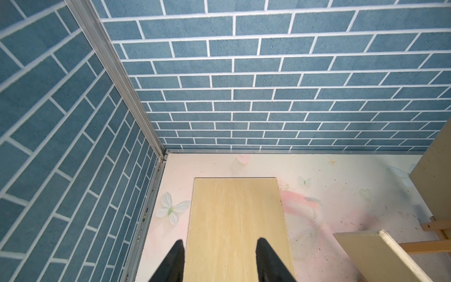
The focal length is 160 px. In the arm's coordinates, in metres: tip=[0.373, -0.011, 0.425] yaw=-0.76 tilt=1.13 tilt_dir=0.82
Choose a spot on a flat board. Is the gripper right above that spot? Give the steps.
Flat board: at (234, 220)
Going straight down, the gripper lands at: (224, 273)
Error right in the image ≈ 0.033 m
Error up in the image ≈ 0.126 m
Image right, in the arm's axes = (cos(yaw), sin(yaw)) = (cos(-0.76), sin(-0.76)) = (0.725, -0.689)
Image up, in the arm's axes = (-sin(yaw), cos(yaw)) = (0.689, 0.725)
Move = error right × image right + error up × image up = 0.033 × (0.725, -0.689) + 0.126 × (0.689, 0.725) = (0.111, 0.069) m
Goal = tip + move = (0.373, -0.011) + (0.111, 0.069) = (0.484, 0.058) m
Distance to move = √(0.111² + 0.069²) = 0.131 m
Lined up (within 0.02 m)? 0.131 ≥ 0.02, so no
